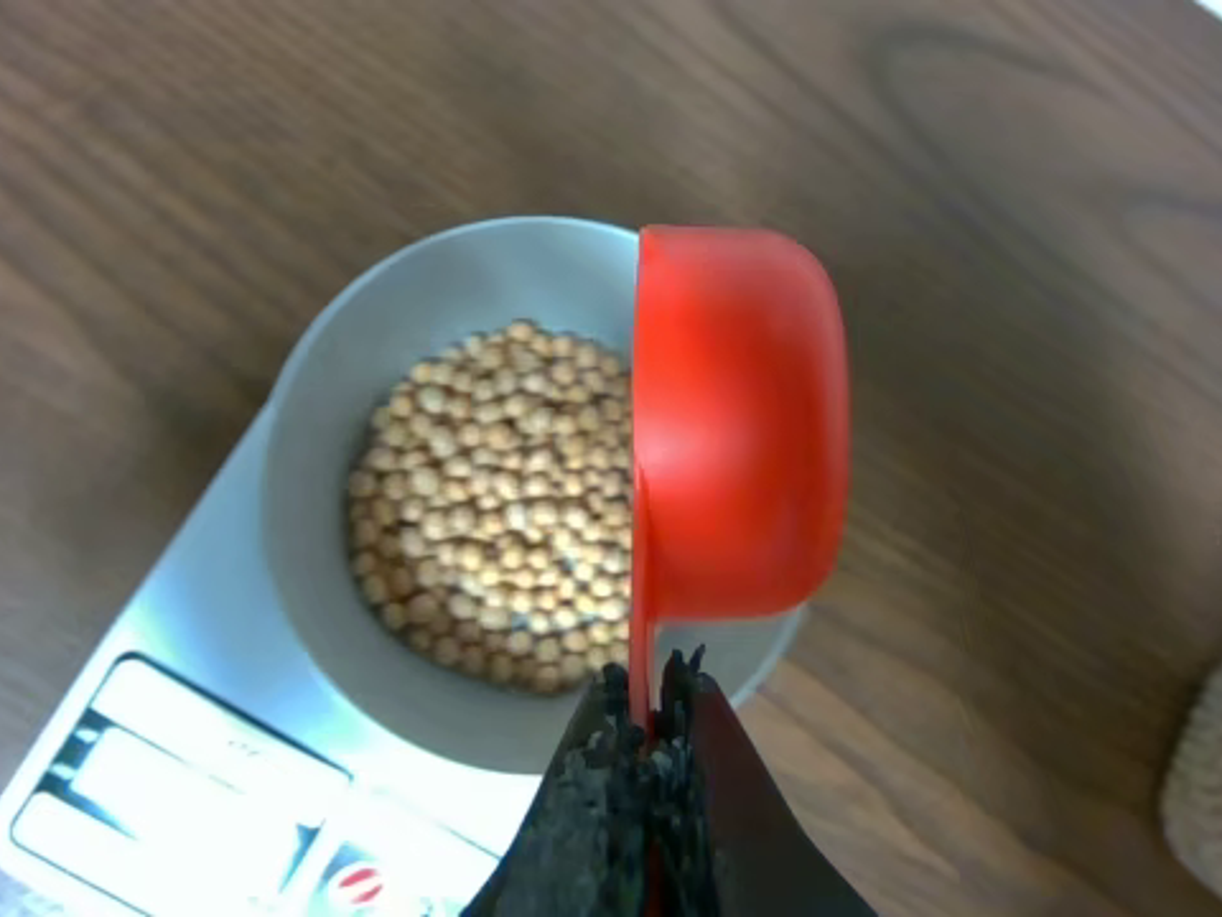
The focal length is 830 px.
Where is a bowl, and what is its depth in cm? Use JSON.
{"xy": [546, 268], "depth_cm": 19.2}
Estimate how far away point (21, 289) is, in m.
0.24
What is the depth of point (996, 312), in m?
0.30
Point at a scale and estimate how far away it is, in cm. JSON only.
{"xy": [212, 793], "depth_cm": 21.1}
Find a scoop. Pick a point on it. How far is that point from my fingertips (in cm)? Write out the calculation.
Where the fingertips would meet: at (624, 757), depth ~ 9.5 cm
Scoop: at (739, 322), depth ~ 9.9 cm
Forward = object depth - fingertip depth = 9.9 - 9.5 = 0.4 cm
Right of the fingertips ~ 1.4 cm
Down from the fingertips ~ -5.1 cm
Total distance = sqrt(forward**2 + right**2 + down**2) = sqrt(0.4**2 + 1.4**2 + (-5.1)**2) = 5.3 cm
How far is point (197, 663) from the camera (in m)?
0.21
